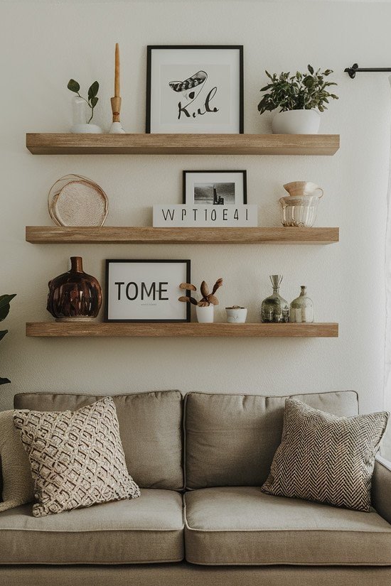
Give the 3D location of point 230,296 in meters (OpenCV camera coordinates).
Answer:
(0.18, 0.02, 2.99)

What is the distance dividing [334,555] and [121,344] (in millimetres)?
1459

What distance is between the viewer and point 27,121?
3019mm

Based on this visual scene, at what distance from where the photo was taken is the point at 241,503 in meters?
2.24

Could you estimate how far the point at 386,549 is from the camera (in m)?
1.99

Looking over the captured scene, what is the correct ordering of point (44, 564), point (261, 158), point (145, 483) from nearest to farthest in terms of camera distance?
point (44, 564) < point (145, 483) < point (261, 158)

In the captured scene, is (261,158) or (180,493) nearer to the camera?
(180,493)

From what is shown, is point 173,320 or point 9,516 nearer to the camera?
point 9,516

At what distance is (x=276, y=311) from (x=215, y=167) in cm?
82

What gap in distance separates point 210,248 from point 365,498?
1417mm

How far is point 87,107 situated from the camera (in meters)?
2.96

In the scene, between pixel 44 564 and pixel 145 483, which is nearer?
pixel 44 564

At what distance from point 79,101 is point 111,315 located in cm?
107

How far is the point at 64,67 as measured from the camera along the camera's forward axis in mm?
3046

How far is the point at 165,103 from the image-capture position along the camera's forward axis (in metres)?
3.04

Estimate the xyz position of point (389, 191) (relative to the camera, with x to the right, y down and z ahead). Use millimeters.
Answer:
(967, -503, 2942)

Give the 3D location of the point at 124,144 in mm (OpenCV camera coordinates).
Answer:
(-345, -721, 2859)

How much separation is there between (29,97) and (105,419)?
1729 millimetres

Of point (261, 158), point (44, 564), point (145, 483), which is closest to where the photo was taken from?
point (44, 564)

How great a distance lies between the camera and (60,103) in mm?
3031

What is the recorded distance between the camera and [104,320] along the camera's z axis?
9.66ft

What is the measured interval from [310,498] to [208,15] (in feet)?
7.94

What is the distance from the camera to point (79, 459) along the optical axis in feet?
7.20
